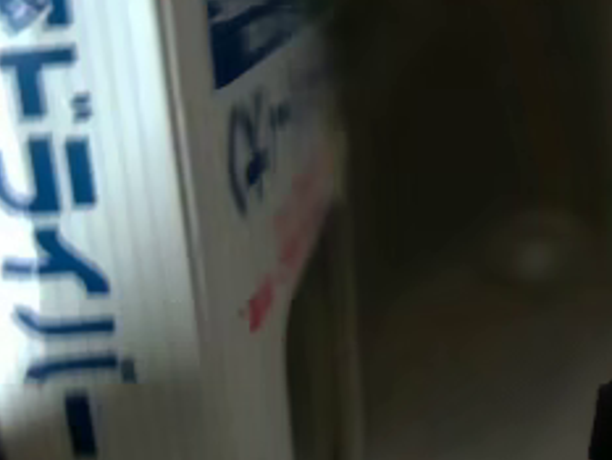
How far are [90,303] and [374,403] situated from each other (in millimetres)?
101

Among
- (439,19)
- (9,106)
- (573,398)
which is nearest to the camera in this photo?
(9,106)

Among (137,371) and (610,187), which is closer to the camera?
(137,371)

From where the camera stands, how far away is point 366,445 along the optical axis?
16.7 centimetres

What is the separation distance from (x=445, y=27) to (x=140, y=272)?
8.3 cm

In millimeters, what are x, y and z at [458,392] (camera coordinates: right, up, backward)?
(28, -30, -160)

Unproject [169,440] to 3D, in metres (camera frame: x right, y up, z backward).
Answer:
(-0.011, -0.018, -0.074)

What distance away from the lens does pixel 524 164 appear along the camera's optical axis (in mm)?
142

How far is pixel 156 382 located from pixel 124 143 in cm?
2.0

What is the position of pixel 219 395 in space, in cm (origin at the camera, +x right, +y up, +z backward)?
(-0.7, -1.4, -7.4)

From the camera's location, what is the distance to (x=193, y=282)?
0.229ft

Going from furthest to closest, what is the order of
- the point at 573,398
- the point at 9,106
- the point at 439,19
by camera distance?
the point at 573,398 > the point at 439,19 > the point at 9,106

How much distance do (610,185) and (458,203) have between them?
2.5 centimetres

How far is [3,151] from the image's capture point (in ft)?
0.217

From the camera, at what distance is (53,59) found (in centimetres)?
6.4

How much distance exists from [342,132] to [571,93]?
0.125ft

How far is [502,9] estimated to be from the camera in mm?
133

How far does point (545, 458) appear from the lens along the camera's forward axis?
0.162 meters

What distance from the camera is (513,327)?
15.3 centimetres

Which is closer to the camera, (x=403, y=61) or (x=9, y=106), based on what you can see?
(x=9, y=106)

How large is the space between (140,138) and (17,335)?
0.78 inches

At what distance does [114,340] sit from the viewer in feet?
0.234

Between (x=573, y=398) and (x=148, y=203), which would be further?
(x=573, y=398)
